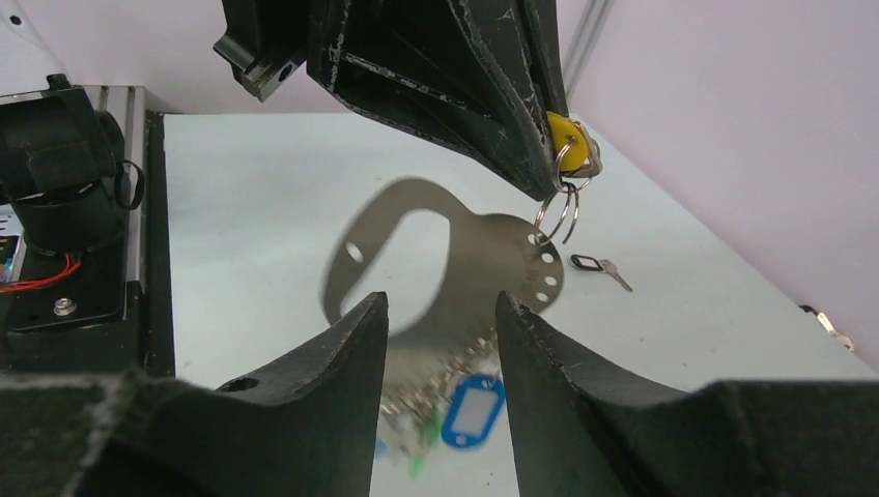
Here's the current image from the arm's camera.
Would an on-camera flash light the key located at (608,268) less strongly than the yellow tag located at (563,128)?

yes

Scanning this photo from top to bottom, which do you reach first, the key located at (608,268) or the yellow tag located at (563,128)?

the yellow tag

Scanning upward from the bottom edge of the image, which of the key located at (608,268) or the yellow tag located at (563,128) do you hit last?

the yellow tag

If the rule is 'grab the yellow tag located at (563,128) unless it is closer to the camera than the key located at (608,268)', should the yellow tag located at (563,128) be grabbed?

no

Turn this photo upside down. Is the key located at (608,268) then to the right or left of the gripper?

left

